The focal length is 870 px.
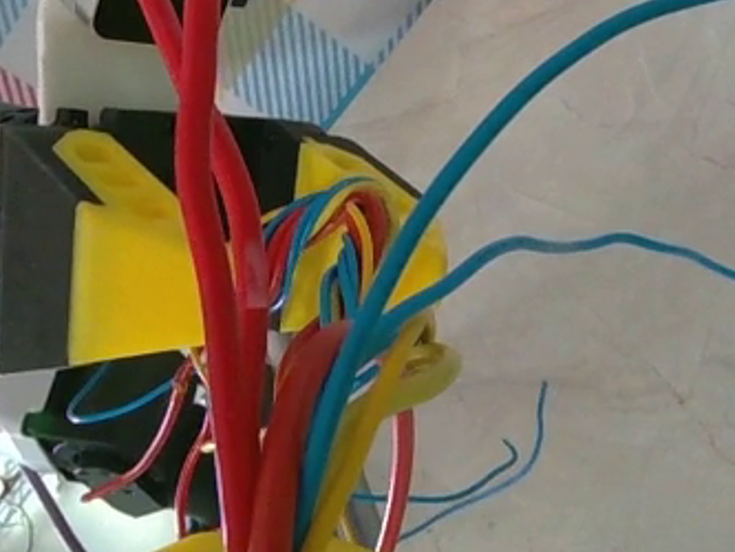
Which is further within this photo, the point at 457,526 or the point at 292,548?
the point at 457,526

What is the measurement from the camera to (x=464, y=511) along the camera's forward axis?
406 millimetres

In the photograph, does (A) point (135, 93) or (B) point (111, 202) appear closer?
(B) point (111, 202)

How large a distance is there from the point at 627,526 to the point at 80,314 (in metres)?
0.25

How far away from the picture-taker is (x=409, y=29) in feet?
2.44

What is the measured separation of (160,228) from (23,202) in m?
0.04

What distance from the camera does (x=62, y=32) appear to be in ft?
0.72

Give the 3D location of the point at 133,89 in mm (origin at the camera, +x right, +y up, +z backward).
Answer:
(-64, 52, -232)

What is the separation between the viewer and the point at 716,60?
0.42m

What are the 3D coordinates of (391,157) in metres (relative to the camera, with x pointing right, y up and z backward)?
(0.016, 0.083, -0.615)

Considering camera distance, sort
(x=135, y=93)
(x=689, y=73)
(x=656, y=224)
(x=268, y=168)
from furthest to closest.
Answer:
(x=689, y=73) → (x=656, y=224) → (x=268, y=168) → (x=135, y=93)

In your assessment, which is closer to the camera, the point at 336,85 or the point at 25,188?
the point at 25,188

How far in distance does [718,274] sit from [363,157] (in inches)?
7.08

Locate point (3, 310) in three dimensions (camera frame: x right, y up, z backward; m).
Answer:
(-0.085, -0.008, -0.195)

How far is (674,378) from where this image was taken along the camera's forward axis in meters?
0.36

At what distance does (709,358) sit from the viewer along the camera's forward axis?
0.35m

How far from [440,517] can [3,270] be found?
0.28 meters

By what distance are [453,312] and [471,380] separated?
0.161 ft

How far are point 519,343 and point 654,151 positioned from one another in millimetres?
110

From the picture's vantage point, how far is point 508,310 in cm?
44.9

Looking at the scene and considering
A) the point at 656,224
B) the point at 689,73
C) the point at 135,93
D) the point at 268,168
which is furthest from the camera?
the point at 689,73

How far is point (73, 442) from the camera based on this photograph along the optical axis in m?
0.43

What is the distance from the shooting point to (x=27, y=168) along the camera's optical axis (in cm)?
18.0
